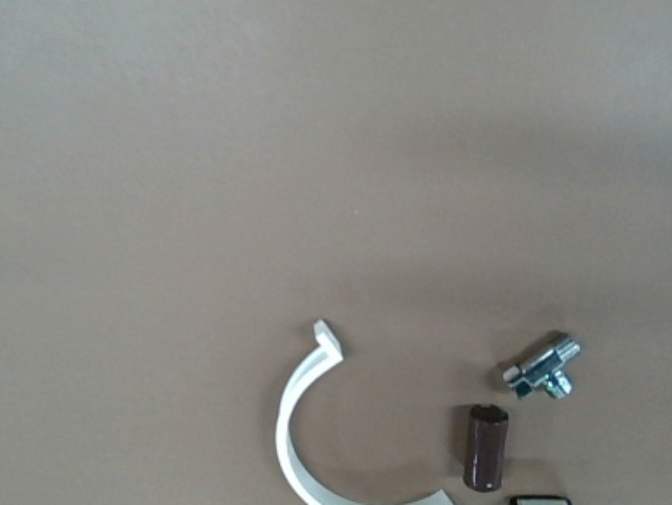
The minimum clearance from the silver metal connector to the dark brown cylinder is 1.6 cm.
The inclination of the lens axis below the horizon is 75 deg.
